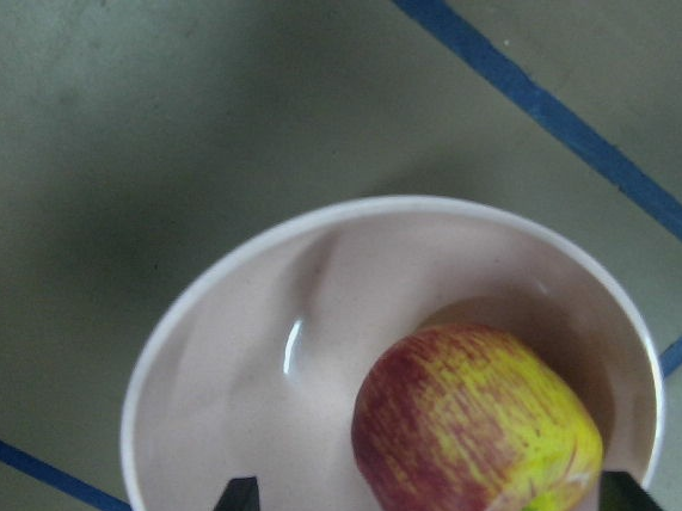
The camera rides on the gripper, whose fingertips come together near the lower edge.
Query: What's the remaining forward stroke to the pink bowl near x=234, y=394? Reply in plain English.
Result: The axial distance from the jaws to the pink bowl near x=234, y=394 is 0.040 meters.
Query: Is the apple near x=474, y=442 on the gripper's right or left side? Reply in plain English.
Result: Horizontally, the apple near x=474, y=442 is offset from the gripper to the right.
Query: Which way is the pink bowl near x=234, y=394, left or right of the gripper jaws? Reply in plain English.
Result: Measured against the claw, the pink bowl near x=234, y=394 lies left.
